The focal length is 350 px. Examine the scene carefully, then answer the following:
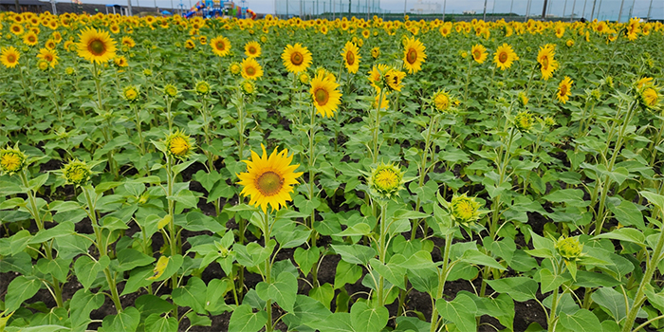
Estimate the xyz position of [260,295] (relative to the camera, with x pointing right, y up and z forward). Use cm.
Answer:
(-35, -63, 172)

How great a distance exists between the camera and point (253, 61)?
4.28 meters

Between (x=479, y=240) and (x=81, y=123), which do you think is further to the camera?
(x=81, y=123)

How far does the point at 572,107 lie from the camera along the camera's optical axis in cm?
438

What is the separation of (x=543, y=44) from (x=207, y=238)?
9654 mm

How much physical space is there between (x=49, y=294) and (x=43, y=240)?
133 cm

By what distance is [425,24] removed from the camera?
1101 centimetres

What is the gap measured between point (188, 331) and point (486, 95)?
18.8 feet

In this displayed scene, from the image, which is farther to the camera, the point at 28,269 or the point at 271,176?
the point at 28,269

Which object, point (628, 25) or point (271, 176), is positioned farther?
point (628, 25)

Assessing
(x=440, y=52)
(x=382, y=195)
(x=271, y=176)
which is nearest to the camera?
(x=382, y=195)

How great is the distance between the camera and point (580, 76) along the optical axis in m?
6.53

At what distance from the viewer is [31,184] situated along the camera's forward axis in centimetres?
211

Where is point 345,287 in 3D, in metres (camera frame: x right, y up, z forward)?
(0.11, -0.99, 2.87)

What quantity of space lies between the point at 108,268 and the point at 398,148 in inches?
101

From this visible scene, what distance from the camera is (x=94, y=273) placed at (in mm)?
1850

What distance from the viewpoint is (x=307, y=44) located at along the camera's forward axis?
27.4 feet

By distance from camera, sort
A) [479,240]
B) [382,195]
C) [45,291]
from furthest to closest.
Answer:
[479,240], [45,291], [382,195]

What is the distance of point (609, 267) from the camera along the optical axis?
1854mm

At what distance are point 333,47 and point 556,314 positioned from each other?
330 inches

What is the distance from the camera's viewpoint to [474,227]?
5.25ft

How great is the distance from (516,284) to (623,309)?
472 mm

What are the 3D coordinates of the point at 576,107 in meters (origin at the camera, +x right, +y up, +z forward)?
(3.15, 0.75, 4.54)
